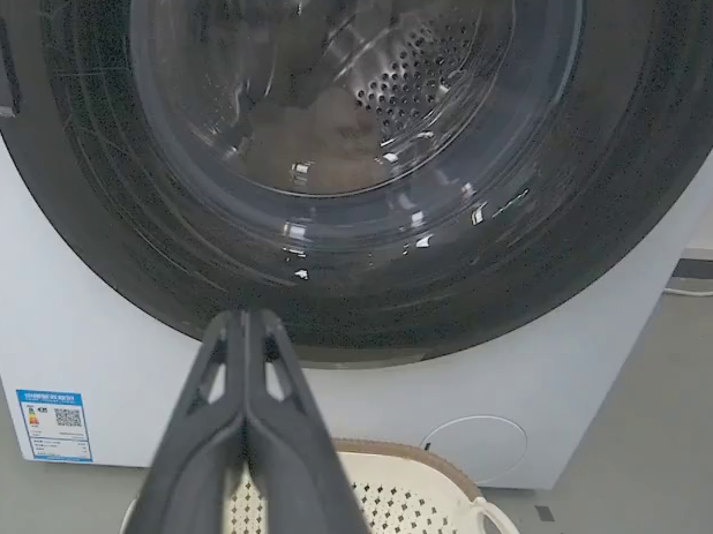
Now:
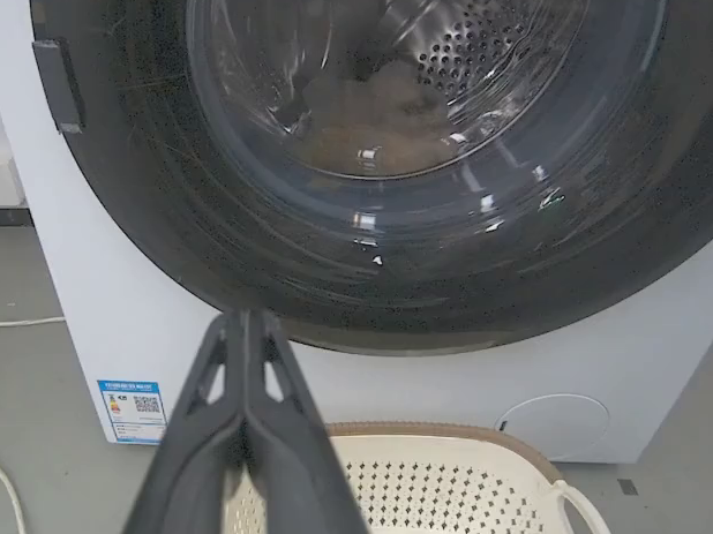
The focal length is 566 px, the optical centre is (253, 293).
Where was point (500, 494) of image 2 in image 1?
[422, 514]
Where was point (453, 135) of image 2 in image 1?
[387, 155]
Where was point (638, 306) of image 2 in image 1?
[554, 329]
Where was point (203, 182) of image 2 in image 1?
[139, 181]
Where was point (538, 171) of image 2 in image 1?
[466, 187]
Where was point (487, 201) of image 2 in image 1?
[417, 216]
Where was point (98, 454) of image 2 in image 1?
[12, 473]
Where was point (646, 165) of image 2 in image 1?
[560, 188]
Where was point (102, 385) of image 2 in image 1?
[21, 396]
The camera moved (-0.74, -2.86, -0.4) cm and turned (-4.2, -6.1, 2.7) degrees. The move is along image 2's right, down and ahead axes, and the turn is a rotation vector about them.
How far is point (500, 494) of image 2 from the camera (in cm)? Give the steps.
Match in image 1: (422, 514)
Lens distortion: small
Without the rotation = (422, 514) rotated by (4.2, 6.1, -2.7) degrees = (494, 465)
Parallax in y = 465 - 494 = -29 px
Pixels from centre = 465 - 293 = 172 px
Depth = (focal length * move down - pixels from centre * move ahead) / parallax = (566 * (-2.86) - 172 * (-0.4)) / (-29) = (-1618.76 - (-68.8)) / (-29) = -1549.96 / (-29) = 53.4 cm
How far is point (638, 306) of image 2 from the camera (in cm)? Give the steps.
Match in image 1: (554, 329)
Lens distortion: small
Without the rotation = (554, 329) rotated by (4.2, 6.1, -2.7) degrees = (636, 272)
Parallax in y = 272 - 306 = -34 px
Pixels from centre = 272 - 293 = -21 px
Depth = (focal length * move down - pixels from centre * move ahead) / parallax = (566 * (-2.86) - (-21) * (-0.4)) / (-34) = (-1618.76 - 8.4) / (-34) = -1627.16 / (-34) = 47.9 cm
